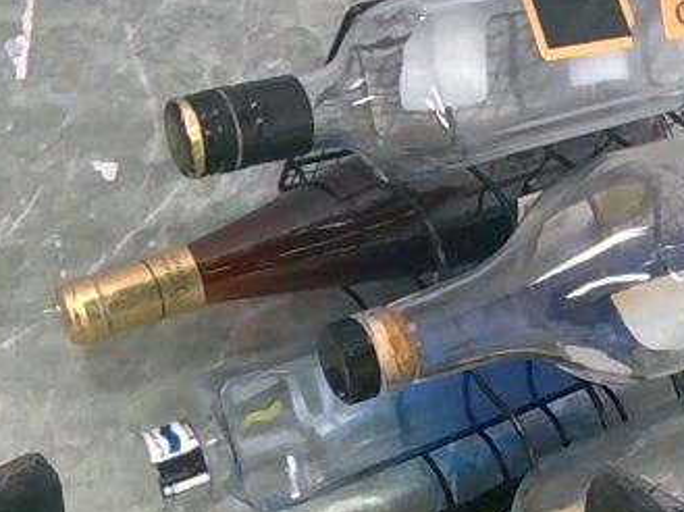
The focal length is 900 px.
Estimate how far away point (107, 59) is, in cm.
48.1
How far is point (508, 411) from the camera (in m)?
0.43
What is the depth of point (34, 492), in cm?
13.5
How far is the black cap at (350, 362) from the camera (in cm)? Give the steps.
Real size ≈ 2.8 cm
Edge pixels: (336, 320), (363, 401)
Size in the image = √((363 - 336)² + (401 - 320)²) = 85 px
Distance = focal length × real size / size in the image = 900 × 2.8 / 85 = 29.6 cm
